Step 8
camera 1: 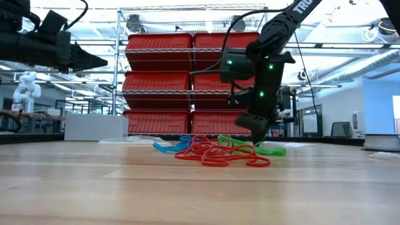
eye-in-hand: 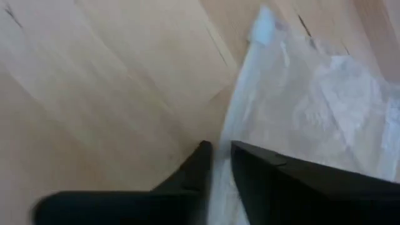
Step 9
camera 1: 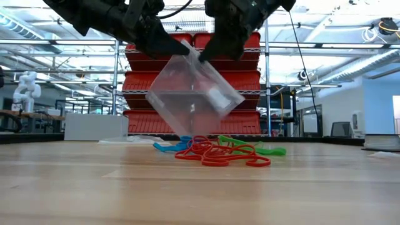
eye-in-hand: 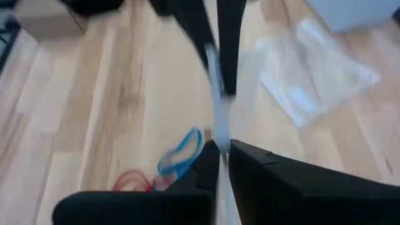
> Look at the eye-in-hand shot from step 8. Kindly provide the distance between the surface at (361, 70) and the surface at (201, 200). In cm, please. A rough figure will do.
15 centimeters.
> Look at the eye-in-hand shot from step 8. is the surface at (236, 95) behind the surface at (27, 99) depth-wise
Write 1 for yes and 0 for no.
1
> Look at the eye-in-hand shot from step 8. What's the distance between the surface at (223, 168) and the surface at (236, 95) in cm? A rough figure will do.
4 centimeters.
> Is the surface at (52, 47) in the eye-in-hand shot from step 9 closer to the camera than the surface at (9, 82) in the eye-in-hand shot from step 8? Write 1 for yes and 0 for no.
0
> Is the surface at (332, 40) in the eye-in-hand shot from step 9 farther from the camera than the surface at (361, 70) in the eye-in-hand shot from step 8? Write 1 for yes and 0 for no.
1
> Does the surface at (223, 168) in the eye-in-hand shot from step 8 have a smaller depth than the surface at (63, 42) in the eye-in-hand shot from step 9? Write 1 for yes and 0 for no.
1
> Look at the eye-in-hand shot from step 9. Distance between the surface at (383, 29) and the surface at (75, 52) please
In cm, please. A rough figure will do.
56 centimeters.
